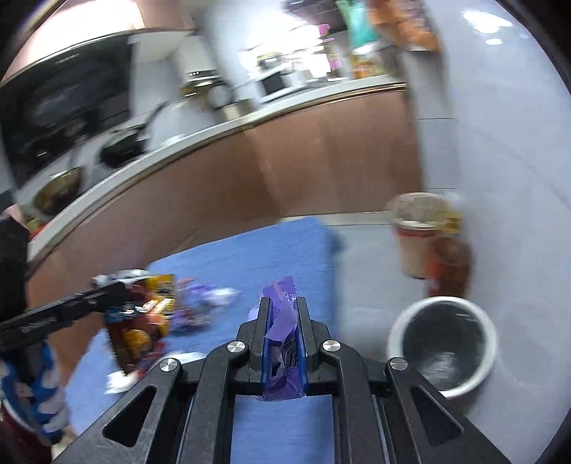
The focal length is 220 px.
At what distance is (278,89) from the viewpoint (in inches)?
53.57

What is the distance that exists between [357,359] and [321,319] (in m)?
0.22

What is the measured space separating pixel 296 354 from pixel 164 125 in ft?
5.55

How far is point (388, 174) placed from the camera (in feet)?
3.17

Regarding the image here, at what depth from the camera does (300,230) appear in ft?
1.58

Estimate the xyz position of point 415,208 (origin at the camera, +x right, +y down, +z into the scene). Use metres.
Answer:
(0.562, -0.166, 0.793)

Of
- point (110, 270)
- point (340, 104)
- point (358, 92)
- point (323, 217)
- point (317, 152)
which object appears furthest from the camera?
point (323, 217)

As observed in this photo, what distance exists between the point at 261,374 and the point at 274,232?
454 millimetres

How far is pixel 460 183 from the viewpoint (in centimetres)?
61.0

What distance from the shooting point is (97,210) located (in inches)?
21.50

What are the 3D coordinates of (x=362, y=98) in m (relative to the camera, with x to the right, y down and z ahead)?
(0.368, -0.682, 0.780)

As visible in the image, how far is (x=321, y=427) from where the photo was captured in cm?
16.7

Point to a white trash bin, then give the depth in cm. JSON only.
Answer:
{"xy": [443, 343], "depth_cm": 42.8}

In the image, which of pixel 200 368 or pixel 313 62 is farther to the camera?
pixel 313 62

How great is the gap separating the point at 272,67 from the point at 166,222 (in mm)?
1449

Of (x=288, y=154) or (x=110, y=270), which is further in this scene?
(x=288, y=154)

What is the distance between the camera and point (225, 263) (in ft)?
1.59

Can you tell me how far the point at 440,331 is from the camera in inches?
16.90

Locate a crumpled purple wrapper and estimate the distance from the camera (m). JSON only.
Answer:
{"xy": [282, 343], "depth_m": 0.088}
